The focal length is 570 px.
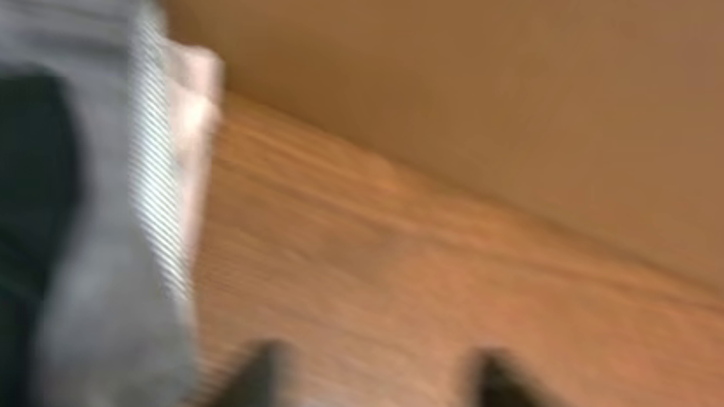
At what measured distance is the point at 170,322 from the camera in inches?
7.87

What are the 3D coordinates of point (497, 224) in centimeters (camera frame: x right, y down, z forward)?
(8.0, 1.2, 33.4)

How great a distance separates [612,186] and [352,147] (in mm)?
142

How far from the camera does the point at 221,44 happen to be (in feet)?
0.947

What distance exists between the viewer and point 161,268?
21.2 cm

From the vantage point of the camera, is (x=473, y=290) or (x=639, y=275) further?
(x=639, y=275)

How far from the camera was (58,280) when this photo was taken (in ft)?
0.575

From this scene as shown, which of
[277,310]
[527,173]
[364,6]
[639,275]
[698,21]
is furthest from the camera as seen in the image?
[639,275]

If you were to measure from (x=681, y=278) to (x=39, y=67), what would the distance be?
0.347 m

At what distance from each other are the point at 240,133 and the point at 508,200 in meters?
0.155

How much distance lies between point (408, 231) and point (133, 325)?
16.1cm

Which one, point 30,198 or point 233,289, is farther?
point 233,289

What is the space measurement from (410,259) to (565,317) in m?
0.093

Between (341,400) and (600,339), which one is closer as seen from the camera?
(341,400)

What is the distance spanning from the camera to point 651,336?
1.057 ft

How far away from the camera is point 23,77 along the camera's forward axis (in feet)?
0.625

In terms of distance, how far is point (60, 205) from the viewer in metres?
0.183

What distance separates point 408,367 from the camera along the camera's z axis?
27.3 cm

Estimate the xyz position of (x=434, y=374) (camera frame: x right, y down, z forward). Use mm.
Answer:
(35, 81, 274)

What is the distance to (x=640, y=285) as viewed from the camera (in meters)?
0.339

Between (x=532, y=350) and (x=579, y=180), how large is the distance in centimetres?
9.1

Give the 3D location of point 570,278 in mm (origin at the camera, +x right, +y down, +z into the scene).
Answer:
(122, 44, 328)

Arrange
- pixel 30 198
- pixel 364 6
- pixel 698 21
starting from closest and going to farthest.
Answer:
pixel 30 198, pixel 698 21, pixel 364 6
